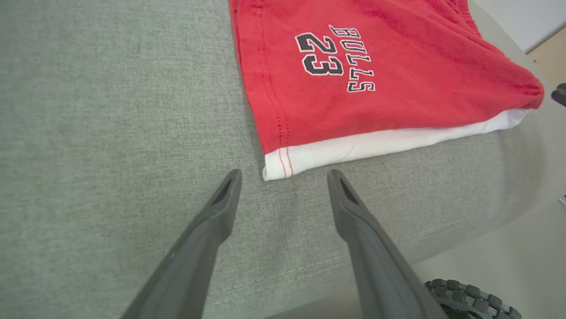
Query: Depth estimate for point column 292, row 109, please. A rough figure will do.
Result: Point column 292, row 109 lies at roughly 127 mm from the camera.
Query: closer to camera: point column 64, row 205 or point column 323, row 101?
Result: Comparing point column 64, row 205 with point column 323, row 101, the nearer to the camera is point column 64, row 205.
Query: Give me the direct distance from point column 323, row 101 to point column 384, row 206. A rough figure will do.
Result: The distance of point column 323, row 101 from point column 384, row 206 is about 83 mm.
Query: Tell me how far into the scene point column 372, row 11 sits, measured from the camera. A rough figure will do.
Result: The camera sees point column 372, row 11 at a depth of 184 mm.
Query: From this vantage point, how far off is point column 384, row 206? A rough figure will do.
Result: The camera sees point column 384, row 206 at a depth of 148 mm.
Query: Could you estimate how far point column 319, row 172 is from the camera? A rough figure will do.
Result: The estimated depth of point column 319, row 172 from the camera is 134 mm.
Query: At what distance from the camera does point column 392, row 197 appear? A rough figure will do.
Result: Point column 392, row 197 lies at roughly 152 mm from the camera.
